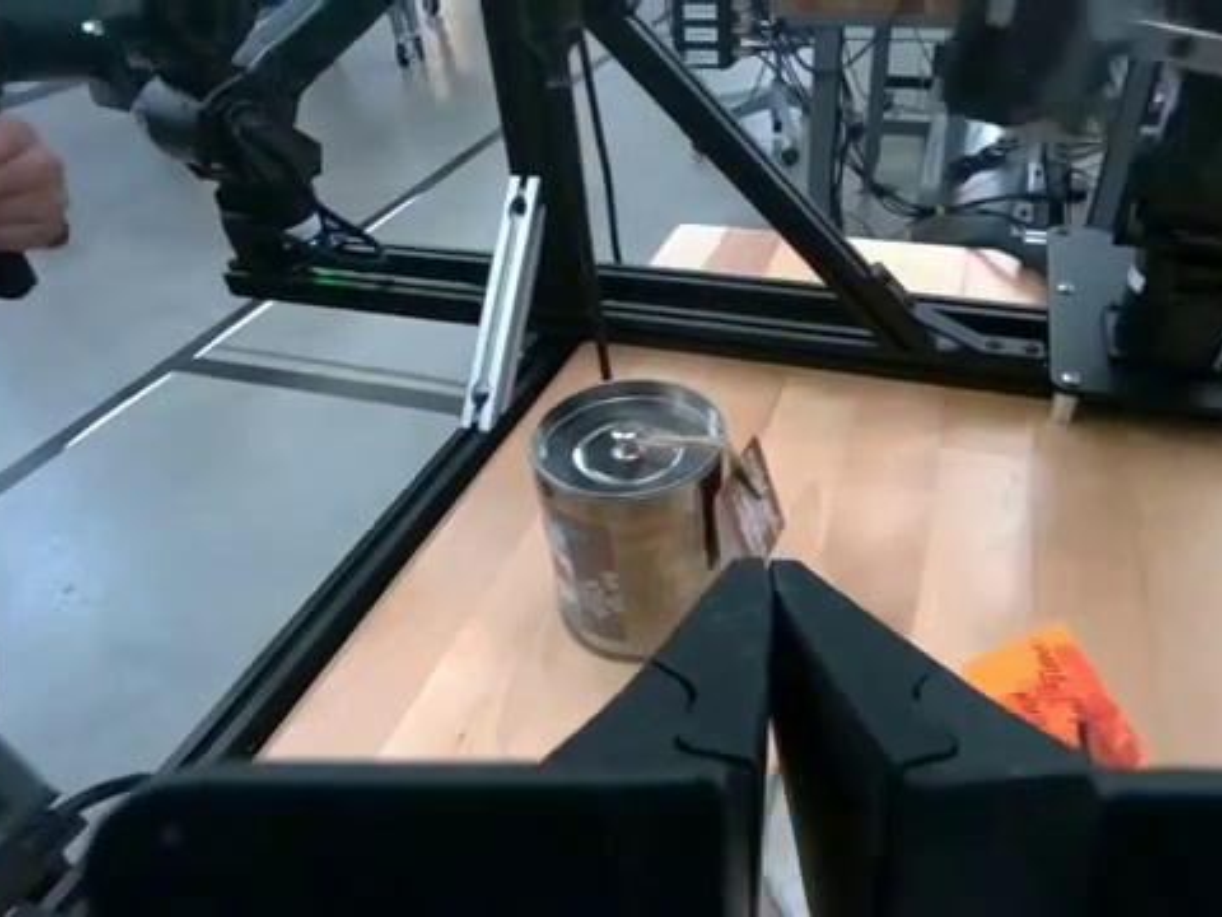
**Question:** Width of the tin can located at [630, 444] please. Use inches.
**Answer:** 2.5 inches

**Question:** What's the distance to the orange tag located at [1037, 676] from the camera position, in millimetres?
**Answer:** 205 millimetres

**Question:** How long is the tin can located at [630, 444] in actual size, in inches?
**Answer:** 4.5 inches

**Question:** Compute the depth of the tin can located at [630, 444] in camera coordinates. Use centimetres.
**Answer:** 31.1 centimetres

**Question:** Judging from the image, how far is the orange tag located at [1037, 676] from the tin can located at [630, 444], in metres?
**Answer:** 0.164 metres

